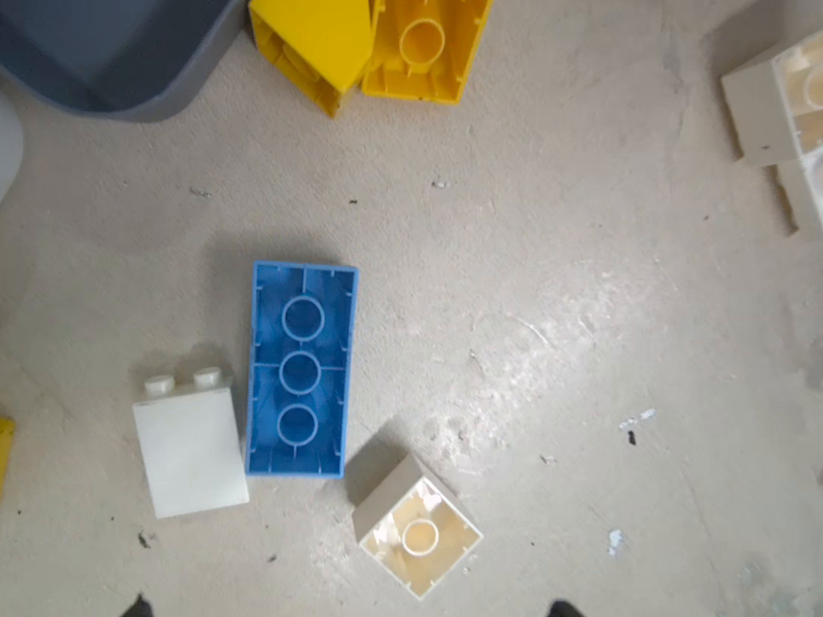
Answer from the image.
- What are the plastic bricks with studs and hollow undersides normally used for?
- They are normally used as toys for snapping together to build things.
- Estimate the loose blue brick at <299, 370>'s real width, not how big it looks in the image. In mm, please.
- 32 mm
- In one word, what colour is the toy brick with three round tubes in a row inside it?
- Blue
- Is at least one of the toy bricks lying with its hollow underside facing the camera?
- Yes, at least one brick shows its hollow underside.
